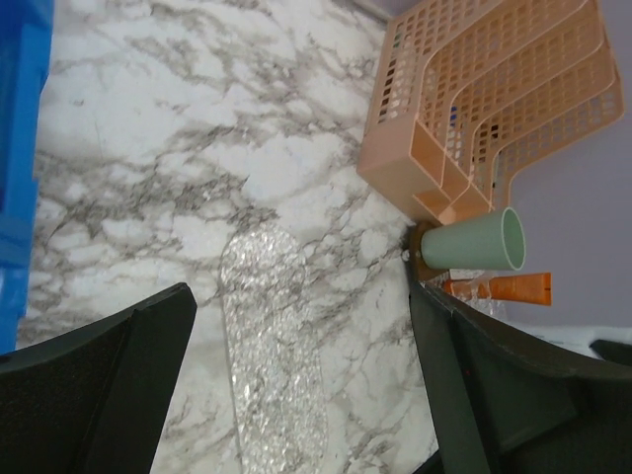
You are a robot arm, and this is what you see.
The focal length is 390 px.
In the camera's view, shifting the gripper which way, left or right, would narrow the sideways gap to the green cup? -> right
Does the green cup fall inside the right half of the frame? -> yes
